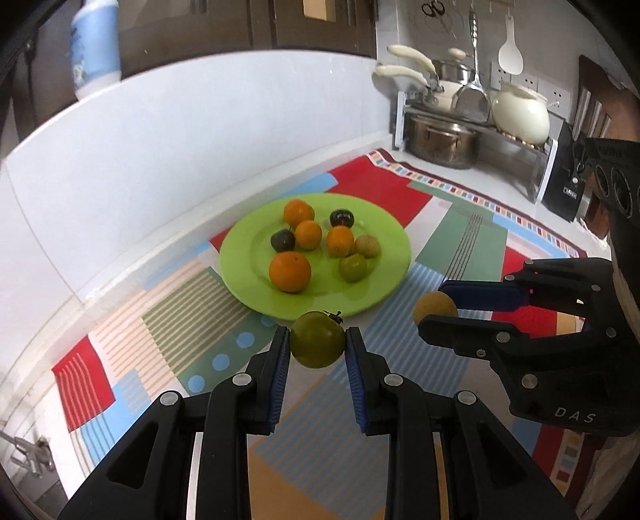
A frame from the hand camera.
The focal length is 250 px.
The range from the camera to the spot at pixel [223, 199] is thirty centimetres.
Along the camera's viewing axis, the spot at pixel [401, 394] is seven centimetres out.
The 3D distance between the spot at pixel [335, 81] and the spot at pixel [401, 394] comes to forty-seven centimetres.
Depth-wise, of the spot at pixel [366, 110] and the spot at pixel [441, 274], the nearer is the spot at pixel [441, 274].
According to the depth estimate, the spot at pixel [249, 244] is twenty-nine centimetres from the camera.
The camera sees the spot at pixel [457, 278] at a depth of twenty-five centimetres.
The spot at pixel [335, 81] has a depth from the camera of thirty-four centimetres.
